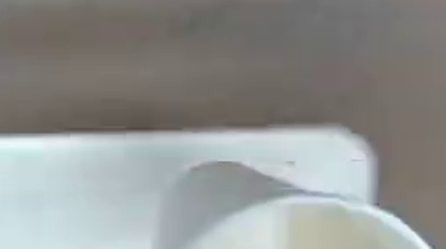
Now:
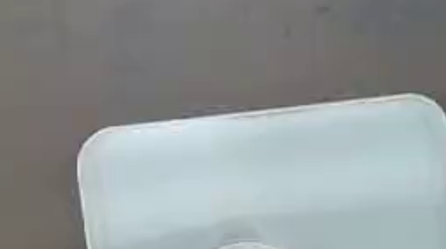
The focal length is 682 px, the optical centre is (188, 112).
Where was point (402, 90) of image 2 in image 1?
[317, 119]
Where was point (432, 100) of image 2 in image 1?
[356, 133]
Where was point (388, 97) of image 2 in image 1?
[298, 128]
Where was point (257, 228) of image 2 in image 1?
out of view
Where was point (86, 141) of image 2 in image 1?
out of view
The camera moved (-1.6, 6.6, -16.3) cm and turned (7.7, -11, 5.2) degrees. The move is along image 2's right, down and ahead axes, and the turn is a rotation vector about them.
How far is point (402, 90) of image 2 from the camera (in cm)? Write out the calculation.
In image 1: (317, 119)
Lens distortion: small
With the camera's turn undone = (317, 119) rotated by (-7.7, 11, -5.2) degrees = (466, 196)
Shift in y = 196 - 90 = 106 px
Pixels from centre = 196 - 112 = 84 px
Depth = (focal length · move down - pixels from centre · move ahead) / shift = (682 · 6.6 - 84 · (-16.3)) / 106 = (4501.2 - (-1369.2)) / 106 = 5870.4 / 106 = 55.4 cm
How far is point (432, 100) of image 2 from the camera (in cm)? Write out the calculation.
In image 1: (356, 133)
Lens distortion: small
With the camera's turn undone = (356, 133) rotated by (-7.7, 11, -5.2) degrees = (513, 208)
Shift in y = 208 - 100 = 108 px
Pixels from centre = 208 - 112 = 96 px
Depth = (focal length · move down - pixels from centre · move ahead) / shift = (682 · 6.6 - 96 · (-16.3)) / 108 = (4501.2 - (-1564.8)) / 108 = 6066 / 108 = 56.2 cm
